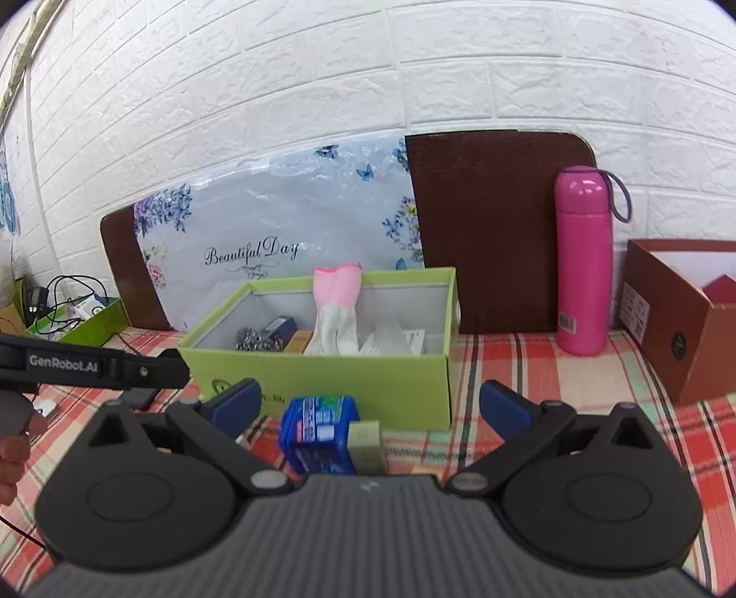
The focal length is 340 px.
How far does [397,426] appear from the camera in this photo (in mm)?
294

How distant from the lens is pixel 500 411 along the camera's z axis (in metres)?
0.108

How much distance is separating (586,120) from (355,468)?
42.6 centimetres

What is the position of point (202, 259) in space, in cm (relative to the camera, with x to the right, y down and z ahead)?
(-26.1, -6.3, 48.8)

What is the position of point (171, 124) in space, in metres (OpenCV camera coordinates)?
(-0.315, -0.278, 0.425)

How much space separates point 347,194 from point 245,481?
367 millimetres

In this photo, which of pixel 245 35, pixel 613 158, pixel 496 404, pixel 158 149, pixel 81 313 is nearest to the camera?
pixel 496 404

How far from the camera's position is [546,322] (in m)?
0.387

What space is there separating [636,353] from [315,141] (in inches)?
18.08

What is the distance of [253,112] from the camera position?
39.0 centimetres

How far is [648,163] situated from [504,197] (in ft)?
0.672

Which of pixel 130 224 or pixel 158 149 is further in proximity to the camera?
pixel 130 224

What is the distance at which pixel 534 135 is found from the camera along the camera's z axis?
30.5 cm

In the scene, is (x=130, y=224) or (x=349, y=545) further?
(x=130, y=224)

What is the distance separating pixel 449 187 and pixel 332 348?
0.707ft

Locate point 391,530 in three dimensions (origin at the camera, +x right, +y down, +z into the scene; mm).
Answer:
(3, 36, 44)

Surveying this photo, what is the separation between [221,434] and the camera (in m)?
0.070

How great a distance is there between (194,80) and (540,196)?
500 millimetres

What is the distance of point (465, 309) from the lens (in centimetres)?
41.2

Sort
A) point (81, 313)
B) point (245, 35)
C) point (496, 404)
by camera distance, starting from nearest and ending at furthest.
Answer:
point (496, 404) < point (245, 35) < point (81, 313)

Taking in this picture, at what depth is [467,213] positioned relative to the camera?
0.362 meters

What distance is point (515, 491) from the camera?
50mm

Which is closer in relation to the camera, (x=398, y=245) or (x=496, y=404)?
(x=496, y=404)
